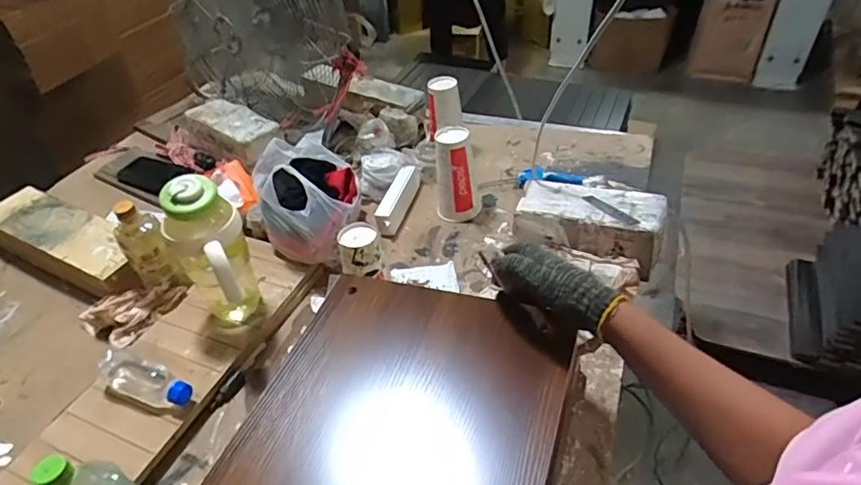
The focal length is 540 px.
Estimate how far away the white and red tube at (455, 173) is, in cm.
103.8
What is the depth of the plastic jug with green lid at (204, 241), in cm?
78.9
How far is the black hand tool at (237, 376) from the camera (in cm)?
82.4
